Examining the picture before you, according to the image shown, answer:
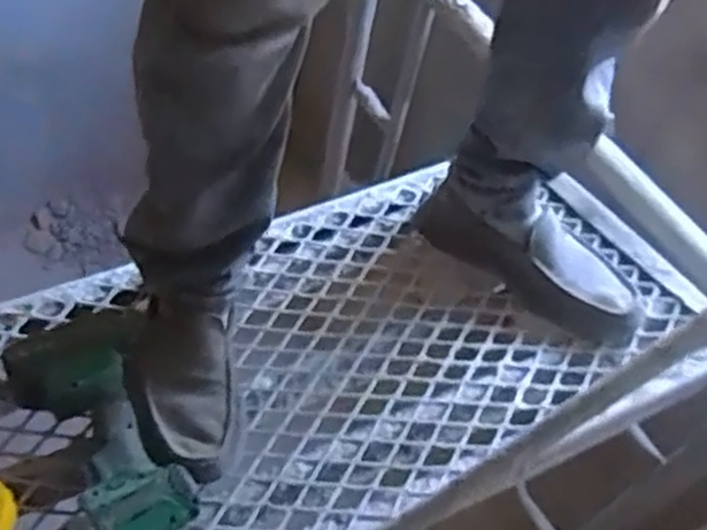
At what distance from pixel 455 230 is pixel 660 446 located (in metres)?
0.456

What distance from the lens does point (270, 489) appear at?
28.13 inches

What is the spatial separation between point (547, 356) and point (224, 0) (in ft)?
1.738

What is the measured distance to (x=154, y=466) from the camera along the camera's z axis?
65.7 cm

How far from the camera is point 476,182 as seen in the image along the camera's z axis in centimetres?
86.1

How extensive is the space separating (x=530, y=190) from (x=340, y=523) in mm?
398

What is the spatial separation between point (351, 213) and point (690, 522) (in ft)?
3.532

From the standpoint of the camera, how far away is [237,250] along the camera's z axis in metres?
0.692

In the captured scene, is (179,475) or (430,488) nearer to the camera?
(179,475)

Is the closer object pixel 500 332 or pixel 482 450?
pixel 482 450

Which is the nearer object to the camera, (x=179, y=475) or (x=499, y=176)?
(x=179, y=475)

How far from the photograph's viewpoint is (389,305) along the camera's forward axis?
2.924 ft

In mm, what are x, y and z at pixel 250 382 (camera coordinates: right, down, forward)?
(-109, 122, 791)

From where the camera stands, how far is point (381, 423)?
777mm

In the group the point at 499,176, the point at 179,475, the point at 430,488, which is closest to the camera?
the point at 179,475

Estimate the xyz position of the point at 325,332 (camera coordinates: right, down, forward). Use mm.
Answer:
(-34, 75, 850)

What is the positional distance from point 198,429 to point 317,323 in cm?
20.7

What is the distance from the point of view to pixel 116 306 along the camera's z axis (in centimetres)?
83.0

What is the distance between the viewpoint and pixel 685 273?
3.052 ft

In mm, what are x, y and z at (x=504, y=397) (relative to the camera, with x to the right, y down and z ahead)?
(147, 137, 819)

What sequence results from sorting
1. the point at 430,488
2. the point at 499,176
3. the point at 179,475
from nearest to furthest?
the point at 179,475 < the point at 430,488 < the point at 499,176

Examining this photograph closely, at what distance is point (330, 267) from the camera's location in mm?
915

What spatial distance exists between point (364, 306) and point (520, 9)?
0.334 m
